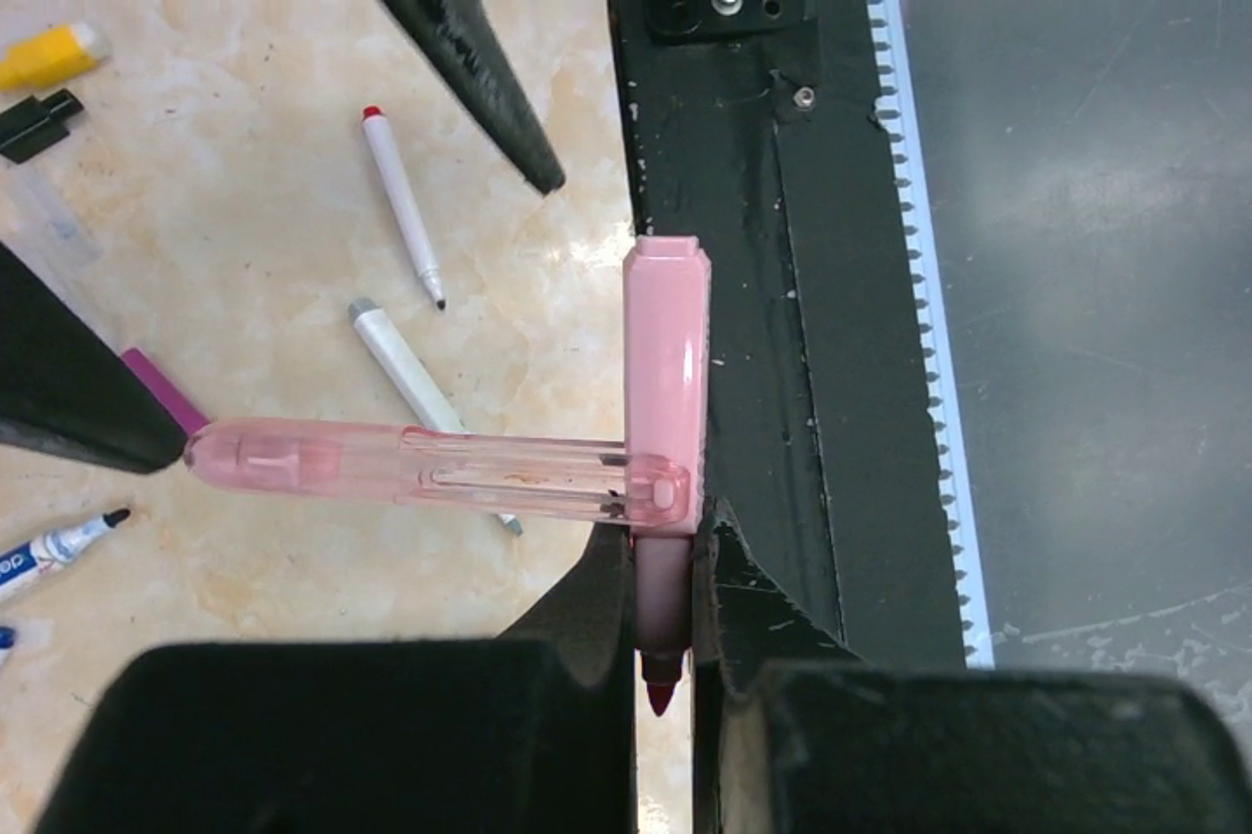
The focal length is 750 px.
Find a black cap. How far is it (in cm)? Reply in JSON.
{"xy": [23, 131], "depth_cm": 28.0}
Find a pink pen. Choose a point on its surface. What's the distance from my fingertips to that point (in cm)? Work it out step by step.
Where the fingertips would meet: pixel (672, 515), depth ≈ 14.9 cm
Pink pen: pixel (566, 478), depth ≈ 12.2 cm
Forward = object depth - fingertip depth = 12.2 - 14.9 = -2.7 cm
Right of the fingertips ≈ -1.7 cm
Down from the fingertips ≈ -0.9 cm
Total distance = √(forward² + right² + down²) = √((-2.7)² + (-1.7)² + (-0.9)²) = 3.3 cm
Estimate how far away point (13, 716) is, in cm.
27.6
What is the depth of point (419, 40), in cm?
9.3
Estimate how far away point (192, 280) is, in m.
0.29
